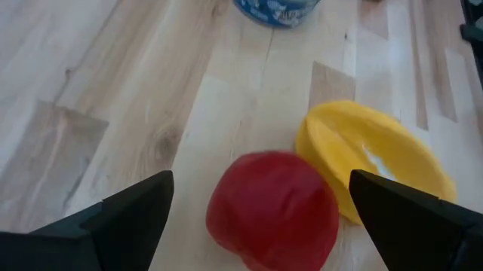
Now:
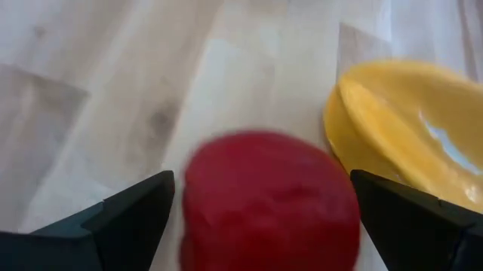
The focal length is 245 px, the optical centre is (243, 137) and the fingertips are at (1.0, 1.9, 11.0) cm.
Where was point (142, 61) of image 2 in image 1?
[150, 95]
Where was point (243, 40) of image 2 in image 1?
[232, 76]
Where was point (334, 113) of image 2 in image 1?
[303, 141]
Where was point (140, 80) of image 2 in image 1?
[149, 112]
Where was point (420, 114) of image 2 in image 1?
[363, 146]
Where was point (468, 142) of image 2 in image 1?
[396, 167]
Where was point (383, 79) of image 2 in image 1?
[336, 119]
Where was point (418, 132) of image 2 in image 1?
[362, 159]
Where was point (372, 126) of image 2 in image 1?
[328, 154]
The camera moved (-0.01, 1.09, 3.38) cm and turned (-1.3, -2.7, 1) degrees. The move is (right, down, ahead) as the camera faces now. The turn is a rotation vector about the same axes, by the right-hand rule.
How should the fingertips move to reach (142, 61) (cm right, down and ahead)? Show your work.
Same point in image 1: (150, 95)
Lens distortion: small
With the camera's turn undone = (150, 95) rotated by (1.3, 2.7, -1) degrees = (162, 92)
Shift in y = 92 - 61 = 31 px
Pixels from centre = 92 - 137 = -45 px
Depth = (focal length * move down - pixels from centre * move ahead) / shift = (245 * 1.09 - (-45) * 3.38) / 31 = (267.05 - (-152.1)) / 31 = 419.15 / 31 = 13.5 cm
Right of the camera = (x - centre x) * depth / focal length = (142 - 243) * 13.5 / 245 = -5.6 cm
Down from the camera = (y - centre y) * depth / focal length = (61 - 137) * 13.5 / 245 = -4.2 cm
Offset = (right, down, depth) - fingertips = (-5.6, -4.2, 13.5) - (1.0, 1.9, 11.0) = (-6.6, -6.1, 2.5) cm
Between the fingers? no
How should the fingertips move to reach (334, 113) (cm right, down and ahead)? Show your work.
Same point in image 1: (303, 141)
Lens distortion: small
With the camera's turn undone = (303, 141) rotated by (1.3, 2.7, -1) degrees = (315, 134)
Shift in y = 134 - 113 = 21 px
Pixels from centre = 134 - 137 = -3 px
Depth = (focal length * move down - pixels from centre * move ahead) / shift = (245 * 1.09 - (-3) * 3.38) / 21 = (267.05 - (-10.14)) / 21 = 277.19 / 21 = 13.2 cm
Right of the camera = (x - centre x) * depth / focal length = (334 - 243) * 13.2 / 245 = 4.9 cm
Down from the camera = (y - centre y) * depth / focal length = (113 - 137) * 13.2 / 245 = -1.3 cm
Offset = (right, down, depth) - fingertips = (4.9, -1.3, 13.2) - (1.0, 1.9, 11.0) = (3.9, -3.2, 2.2) cm
Between the fingers? no
